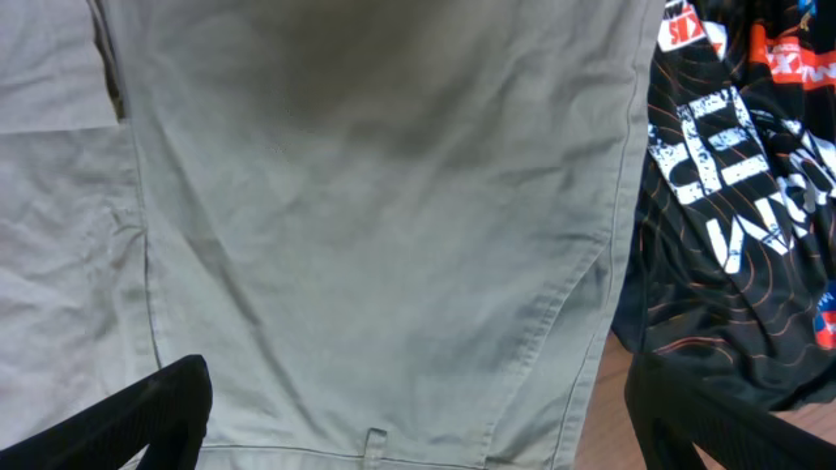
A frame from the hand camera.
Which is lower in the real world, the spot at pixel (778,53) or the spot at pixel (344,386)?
The spot at pixel (344,386)

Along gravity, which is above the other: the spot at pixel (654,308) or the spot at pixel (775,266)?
The spot at pixel (775,266)

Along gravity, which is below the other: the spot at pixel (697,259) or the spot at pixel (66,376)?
The spot at pixel (66,376)

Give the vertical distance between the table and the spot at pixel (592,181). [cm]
1.7 cm

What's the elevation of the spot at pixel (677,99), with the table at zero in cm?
2.9 cm

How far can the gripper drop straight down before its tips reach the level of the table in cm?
14.8 cm

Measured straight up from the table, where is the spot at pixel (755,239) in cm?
4.2 cm

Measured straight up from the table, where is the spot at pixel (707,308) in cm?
2.5 cm

